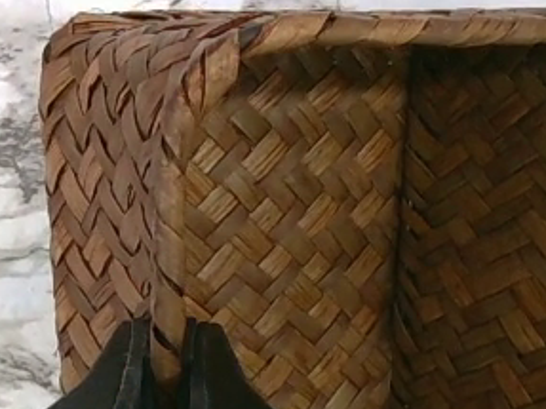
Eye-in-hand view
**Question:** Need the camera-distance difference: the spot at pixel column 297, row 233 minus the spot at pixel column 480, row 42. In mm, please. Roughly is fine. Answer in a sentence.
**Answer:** From the camera, the spot at pixel column 297, row 233 is more distant than the spot at pixel column 480, row 42 by 78 mm.

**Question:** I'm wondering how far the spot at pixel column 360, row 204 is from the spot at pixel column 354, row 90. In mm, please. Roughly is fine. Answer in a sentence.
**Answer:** The Euclidean distance from the spot at pixel column 354, row 90 to the spot at pixel column 360, row 204 measures 35 mm.

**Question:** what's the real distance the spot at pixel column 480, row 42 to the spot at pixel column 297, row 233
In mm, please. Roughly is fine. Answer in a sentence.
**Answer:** The direct distance between the spot at pixel column 480, row 42 and the spot at pixel column 297, row 233 works out to 94 mm.

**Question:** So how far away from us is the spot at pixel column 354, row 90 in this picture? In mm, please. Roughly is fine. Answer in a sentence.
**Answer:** The z-distance from the camera to the spot at pixel column 354, row 90 is 231 mm.

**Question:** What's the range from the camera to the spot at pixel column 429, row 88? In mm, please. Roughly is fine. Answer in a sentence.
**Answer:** The spot at pixel column 429, row 88 sits 228 mm from the camera.

